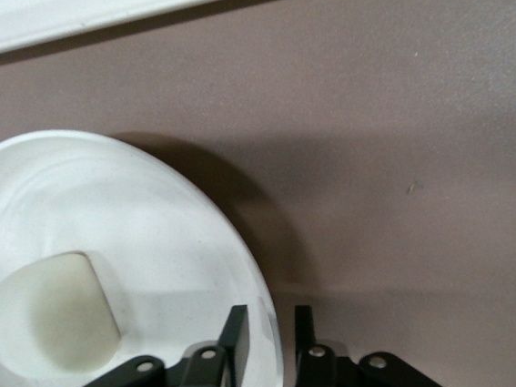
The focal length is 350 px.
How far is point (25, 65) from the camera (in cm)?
17.5
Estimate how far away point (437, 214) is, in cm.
14.4
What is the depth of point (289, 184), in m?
0.156
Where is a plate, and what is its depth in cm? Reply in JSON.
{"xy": [136, 204], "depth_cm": 17.9}
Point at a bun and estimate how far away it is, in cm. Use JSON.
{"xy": [55, 314], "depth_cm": 16.2}
